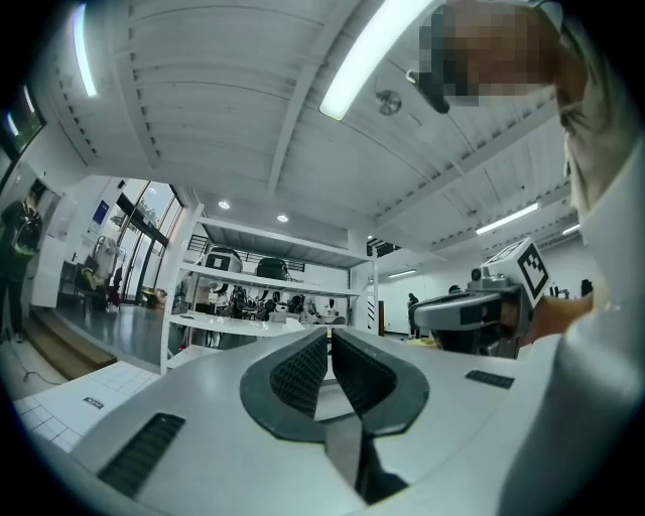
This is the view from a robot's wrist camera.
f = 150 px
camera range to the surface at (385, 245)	5496 mm
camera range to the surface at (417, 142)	1334 mm
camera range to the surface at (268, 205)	2176 mm
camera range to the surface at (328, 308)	4427 mm
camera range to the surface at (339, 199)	2406 mm
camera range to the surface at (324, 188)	2201 mm
